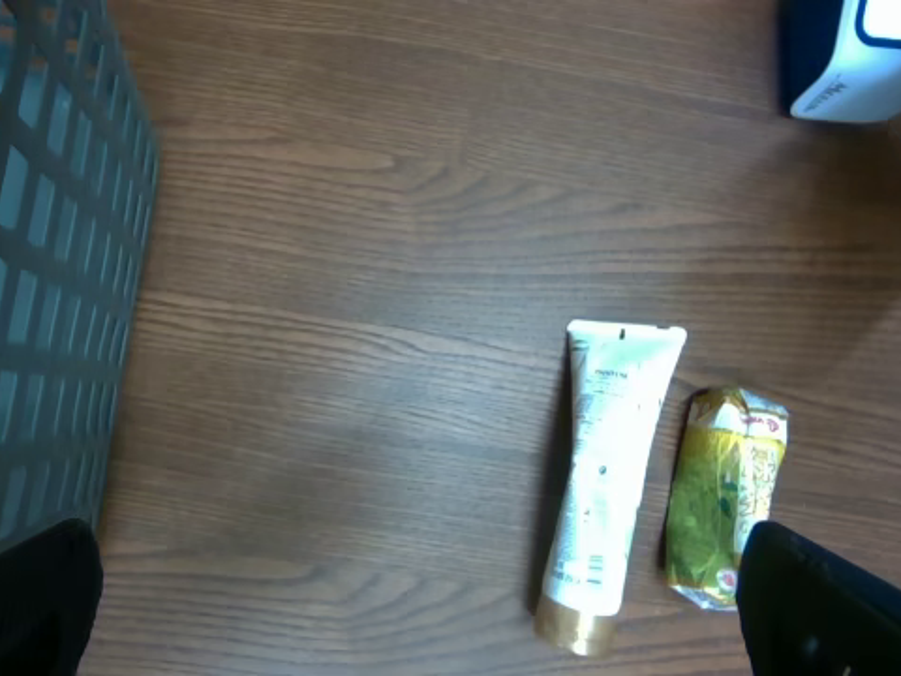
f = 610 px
> Would a 12 centimeters advance of the TCP along its approach vector fall short of the tube located at <622, 353>? (yes/no)
Yes
> From the wrist camera, does the tube located at <622, 353> show up left or right of the gripper?
Right
